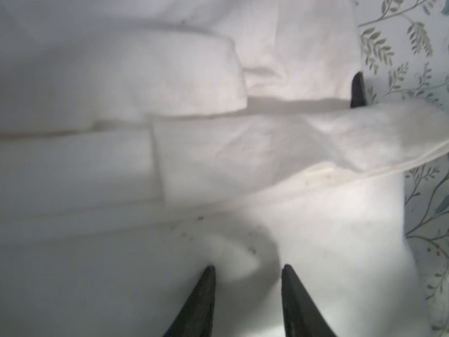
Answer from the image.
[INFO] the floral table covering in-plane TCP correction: 16.5 cm to the right, then 9.5 cm up
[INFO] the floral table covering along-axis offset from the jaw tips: 11.9 cm
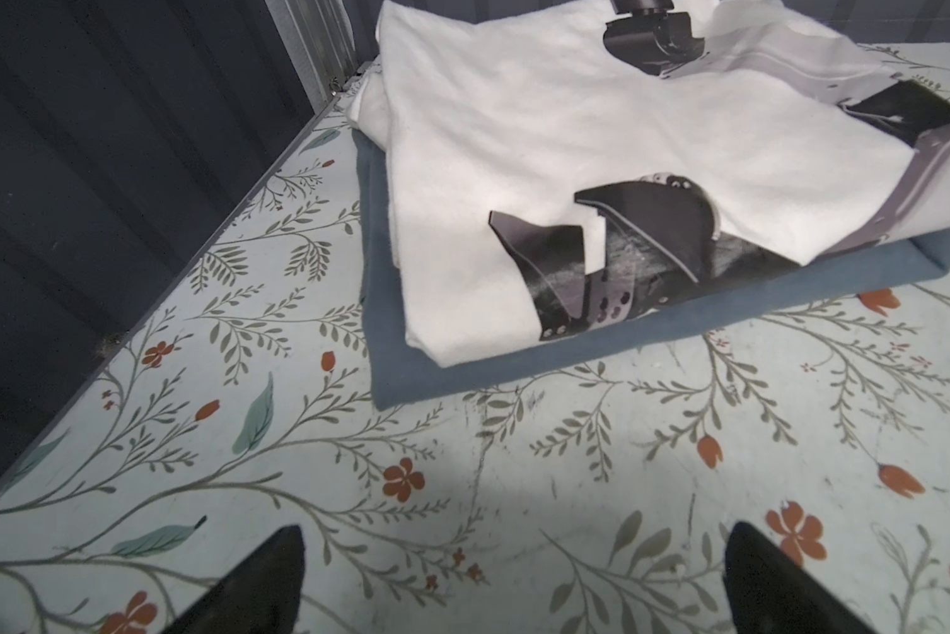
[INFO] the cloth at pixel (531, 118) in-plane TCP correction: 1.1 cm to the right, then 7.3 cm up
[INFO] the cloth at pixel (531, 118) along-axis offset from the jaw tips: 14.8 cm
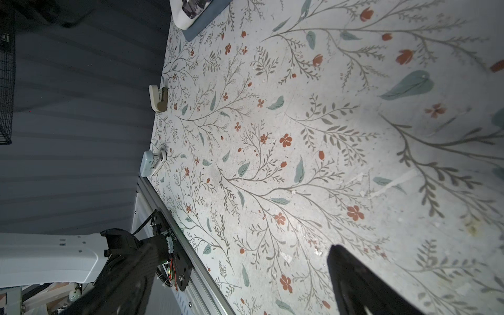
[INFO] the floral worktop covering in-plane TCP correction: 9.6 cm to the right, then 2.0 cm up
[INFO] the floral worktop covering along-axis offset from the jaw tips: 11.8 cm
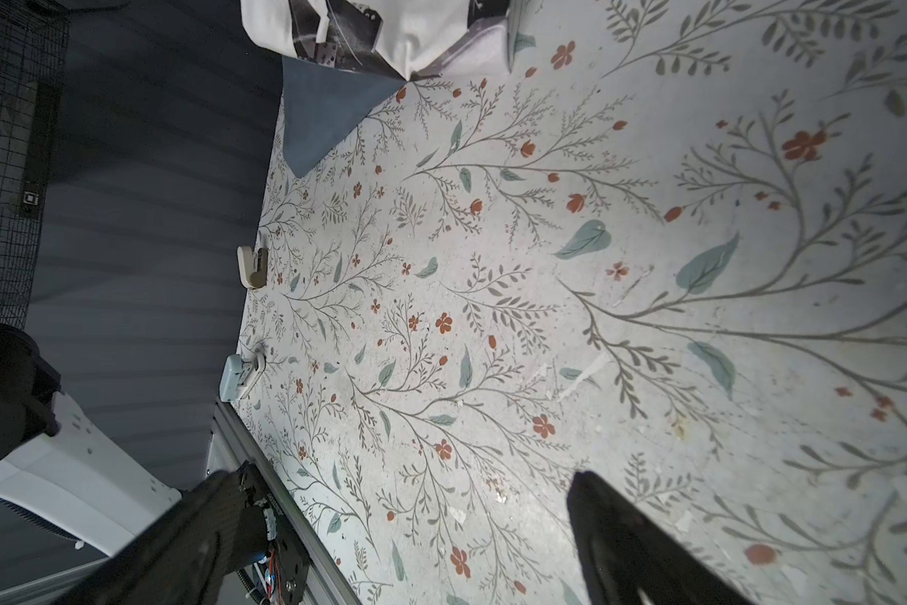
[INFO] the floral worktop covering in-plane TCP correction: 11.5 cm to the right, then 0.7 cm up
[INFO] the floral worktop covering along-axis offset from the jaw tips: 13.4 cm
